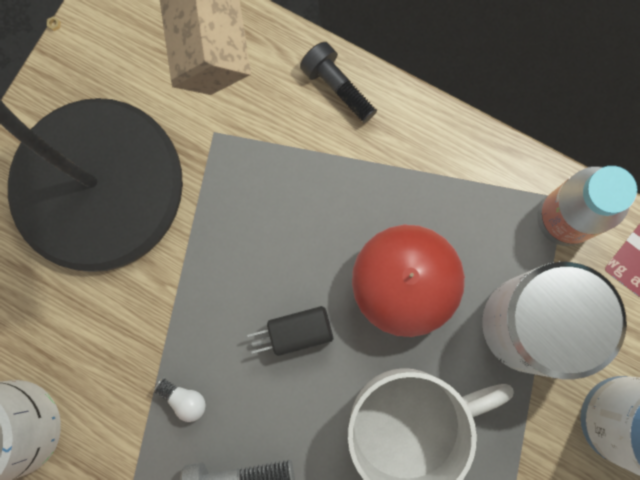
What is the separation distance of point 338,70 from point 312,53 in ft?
0.080

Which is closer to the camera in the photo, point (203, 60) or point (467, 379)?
point (203, 60)

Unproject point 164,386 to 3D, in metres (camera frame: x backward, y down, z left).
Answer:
(-0.572, 0.111, 0.118)

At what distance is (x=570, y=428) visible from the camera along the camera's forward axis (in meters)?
0.567

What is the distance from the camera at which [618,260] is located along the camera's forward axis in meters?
0.581

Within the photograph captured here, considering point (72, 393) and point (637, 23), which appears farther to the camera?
point (637, 23)

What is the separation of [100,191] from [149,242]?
0.187 ft

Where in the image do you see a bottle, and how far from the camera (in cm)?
[586,205], 49.3 cm

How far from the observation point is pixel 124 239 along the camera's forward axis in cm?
58.8

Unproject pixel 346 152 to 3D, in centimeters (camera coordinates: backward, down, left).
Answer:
(-60.6, -7.1, -2.1)

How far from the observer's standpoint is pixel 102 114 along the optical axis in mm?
603

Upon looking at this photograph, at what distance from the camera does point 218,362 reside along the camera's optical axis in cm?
58.8

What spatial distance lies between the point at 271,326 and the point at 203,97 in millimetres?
200

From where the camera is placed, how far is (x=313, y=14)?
160.1 centimetres

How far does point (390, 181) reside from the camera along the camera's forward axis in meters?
0.599

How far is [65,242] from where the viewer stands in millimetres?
590

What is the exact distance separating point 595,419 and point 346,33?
1.053 m

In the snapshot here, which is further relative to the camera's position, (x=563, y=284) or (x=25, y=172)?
(x=25, y=172)

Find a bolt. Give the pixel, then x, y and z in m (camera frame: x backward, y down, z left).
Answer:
[335,79], at (-0.591, -0.126, -0.012)
